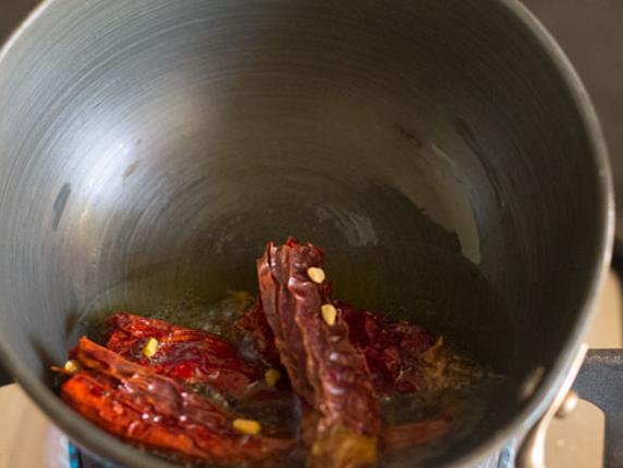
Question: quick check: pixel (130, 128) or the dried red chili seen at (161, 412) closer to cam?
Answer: The dried red chili seen at (161, 412)

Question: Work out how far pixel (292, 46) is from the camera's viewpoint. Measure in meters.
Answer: 0.369 meters

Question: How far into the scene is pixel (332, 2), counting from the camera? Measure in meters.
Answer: 0.358 meters

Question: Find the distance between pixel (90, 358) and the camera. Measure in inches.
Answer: 12.6 inches

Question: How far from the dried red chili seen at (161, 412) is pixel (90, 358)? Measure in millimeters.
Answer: 22 millimeters

